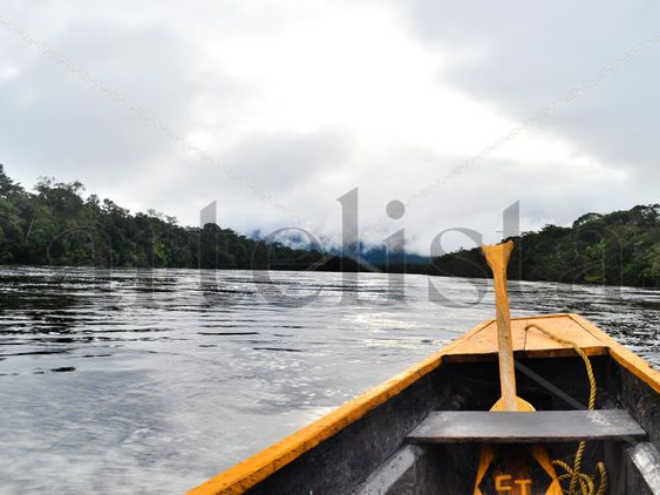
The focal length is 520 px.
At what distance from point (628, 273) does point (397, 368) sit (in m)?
75.1

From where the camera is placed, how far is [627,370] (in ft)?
14.7

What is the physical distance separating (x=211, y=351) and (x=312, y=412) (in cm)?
503

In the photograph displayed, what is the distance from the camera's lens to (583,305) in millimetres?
27938

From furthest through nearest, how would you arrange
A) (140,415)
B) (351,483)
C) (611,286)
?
1. (611,286)
2. (140,415)
3. (351,483)

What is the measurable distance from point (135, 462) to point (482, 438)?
354 centimetres

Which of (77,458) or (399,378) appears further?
(77,458)

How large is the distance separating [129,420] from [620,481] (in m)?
5.36

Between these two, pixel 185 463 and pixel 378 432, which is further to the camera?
pixel 185 463

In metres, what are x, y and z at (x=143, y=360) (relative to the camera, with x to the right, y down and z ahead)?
(-3.60, 2.19, 10.08)

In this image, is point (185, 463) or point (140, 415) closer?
point (185, 463)

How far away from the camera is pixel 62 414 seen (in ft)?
21.4

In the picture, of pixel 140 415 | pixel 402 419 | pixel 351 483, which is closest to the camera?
pixel 351 483

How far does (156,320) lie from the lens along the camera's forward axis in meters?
16.7

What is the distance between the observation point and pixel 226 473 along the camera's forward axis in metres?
2.10

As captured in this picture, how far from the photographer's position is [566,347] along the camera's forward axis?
531 centimetres

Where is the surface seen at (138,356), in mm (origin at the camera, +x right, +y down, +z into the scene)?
(-3865, 2199, 10549)

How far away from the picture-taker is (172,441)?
580 cm

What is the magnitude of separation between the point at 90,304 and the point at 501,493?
20.9m

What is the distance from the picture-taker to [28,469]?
16.3 ft

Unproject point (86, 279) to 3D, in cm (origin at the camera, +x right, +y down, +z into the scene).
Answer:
(-1995, 265, 4275)

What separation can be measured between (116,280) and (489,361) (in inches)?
1663

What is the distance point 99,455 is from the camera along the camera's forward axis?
5352mm
